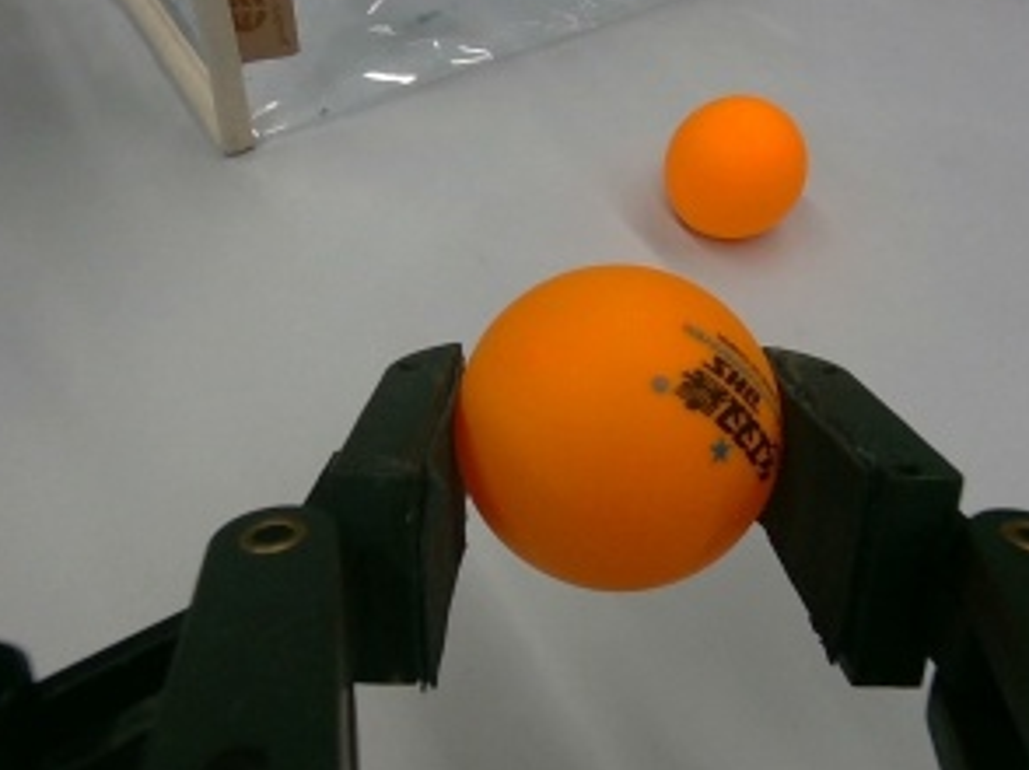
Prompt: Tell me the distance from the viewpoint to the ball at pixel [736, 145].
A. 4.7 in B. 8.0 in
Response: B

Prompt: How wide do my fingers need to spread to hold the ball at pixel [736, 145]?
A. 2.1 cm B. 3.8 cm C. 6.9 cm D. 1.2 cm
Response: B

